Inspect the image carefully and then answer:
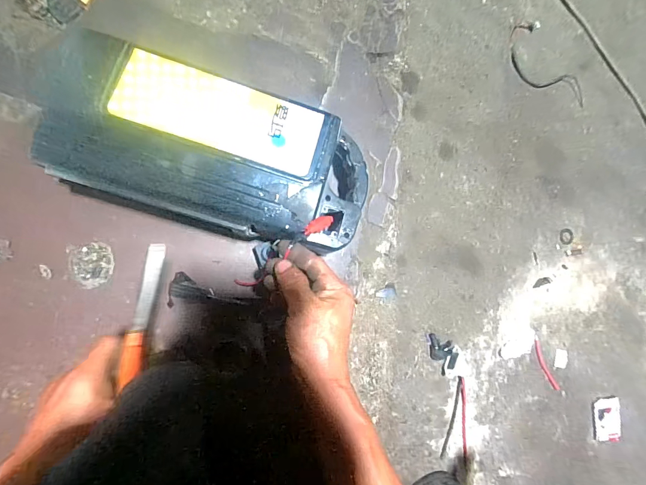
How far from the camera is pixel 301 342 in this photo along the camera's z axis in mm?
311

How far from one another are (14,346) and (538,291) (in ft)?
2.576

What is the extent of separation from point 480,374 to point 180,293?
18.42 inches

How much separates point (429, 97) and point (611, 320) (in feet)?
1.723

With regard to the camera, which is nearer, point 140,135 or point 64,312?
point 140,135

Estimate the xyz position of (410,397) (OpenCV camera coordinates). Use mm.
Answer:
(128, 227, 527)

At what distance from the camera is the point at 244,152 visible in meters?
0.388

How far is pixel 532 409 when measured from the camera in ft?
2.000

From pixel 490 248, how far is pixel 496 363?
0.191 metres

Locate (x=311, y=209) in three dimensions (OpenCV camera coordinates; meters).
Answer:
(-0.012, -0.036, 0.401)

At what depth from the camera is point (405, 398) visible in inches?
20.69

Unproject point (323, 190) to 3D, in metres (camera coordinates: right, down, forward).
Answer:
(0.000, -0.059, 0.406)

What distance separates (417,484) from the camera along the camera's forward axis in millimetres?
514

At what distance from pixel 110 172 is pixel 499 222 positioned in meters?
0.574

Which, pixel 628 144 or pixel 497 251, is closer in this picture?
pixel 497 251

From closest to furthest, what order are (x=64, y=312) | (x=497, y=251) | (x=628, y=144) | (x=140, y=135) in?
(x=140, y=135) < (x=64, y=312) < (x=497, y=251) < (x=628, y=144)

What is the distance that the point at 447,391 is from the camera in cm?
54.3

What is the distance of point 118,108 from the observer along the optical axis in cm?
36.3

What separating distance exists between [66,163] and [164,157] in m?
0.096

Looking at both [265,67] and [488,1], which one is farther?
[488,1]

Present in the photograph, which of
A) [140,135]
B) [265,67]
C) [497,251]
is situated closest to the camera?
[140,135]

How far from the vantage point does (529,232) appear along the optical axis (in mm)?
636

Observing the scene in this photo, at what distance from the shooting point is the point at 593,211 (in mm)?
679
